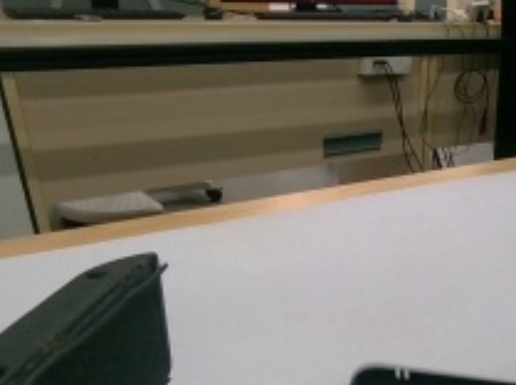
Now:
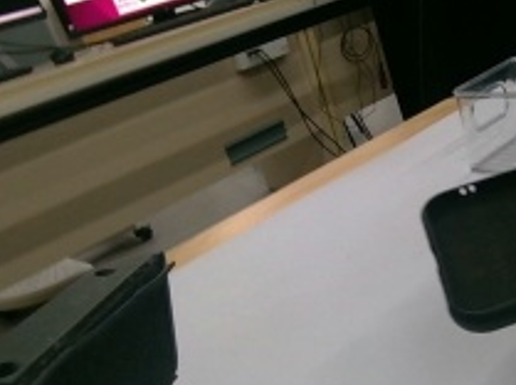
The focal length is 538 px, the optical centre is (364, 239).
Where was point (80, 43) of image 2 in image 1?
[226, 7]
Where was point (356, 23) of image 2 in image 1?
[477, 66]
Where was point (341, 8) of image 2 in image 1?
[470, 48]
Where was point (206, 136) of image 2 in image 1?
[311, 123]
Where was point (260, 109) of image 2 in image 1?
[365, 115]
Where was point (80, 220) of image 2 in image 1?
[178, 159]
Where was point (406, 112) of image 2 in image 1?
[497, 160]
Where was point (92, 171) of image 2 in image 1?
[205, 119]
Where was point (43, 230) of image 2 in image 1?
[145, 157]
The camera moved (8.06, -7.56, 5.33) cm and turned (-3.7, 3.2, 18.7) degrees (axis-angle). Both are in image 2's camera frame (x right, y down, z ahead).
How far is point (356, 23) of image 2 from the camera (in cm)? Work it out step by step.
Match in image 1: (477, 66)
Lens distortion: small
Without the rotation = (477, 66) rotated by (3.7, -3.2, -18.7) degrees = (381, 6)
Disparity in x = 381 - 356 = 25 px
Pixels from centre = 381 - 364 = 17 px
Depth = (focal length * move right - pixels from centre * move ahead) / disparity = (538 * 8.06 - 17 * 5.33) / 25 = (4336.28 - 90.61) / 25 = 4245.67 / 25 = 169.8 cm
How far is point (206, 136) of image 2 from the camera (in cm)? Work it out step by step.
Match in image 1: (311, 123)
Lens distortion: small
Without the rotation = (311, 123) rotated by (3.7, -3.2, -18.7) degrees = (239, 114)
Disparity in x = 239 - 206 = 33 px
Pixels from centre = 239 - 364 = -125 px
Depth = (focal length * move right - pixels from centre * move ahead) / disparity = (538 * 8.06 - (-125) * 5.33) / 33 = (4336.28 - (-666.25)) / 33 = 5002.53 / 33 = 151.6 cm
